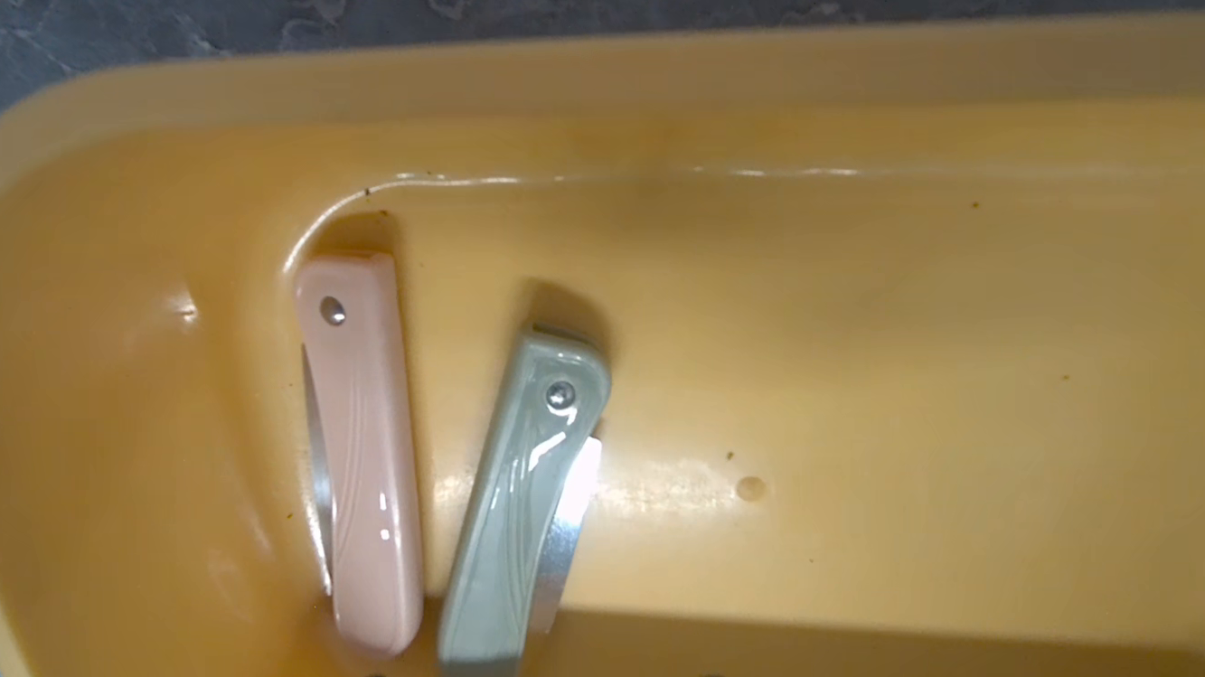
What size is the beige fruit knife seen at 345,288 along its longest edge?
Around 3.9 inches.

